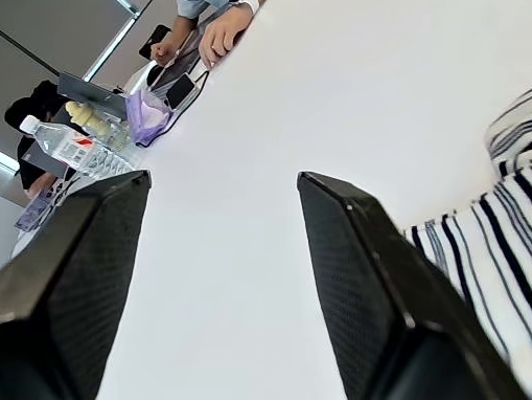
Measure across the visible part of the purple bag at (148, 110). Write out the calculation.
True size ≈ 9.9 cm
Edges: (129, 130), (160, 99)
Size in pixels = √((160 - 129)² + (130 - 99)²) = 44 px
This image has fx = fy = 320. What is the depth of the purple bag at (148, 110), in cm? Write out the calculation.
Depth = focal length · true size / size in pixels = 320 · 9.9 / 44 = 72.0 cm
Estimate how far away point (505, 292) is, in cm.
12.7
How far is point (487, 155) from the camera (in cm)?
16.3
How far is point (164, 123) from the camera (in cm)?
65.3
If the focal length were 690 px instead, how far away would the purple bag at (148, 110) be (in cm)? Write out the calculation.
Depth = focal length · true size / size in pixels = 690 · 9.9 / 44 = 155.2 cm
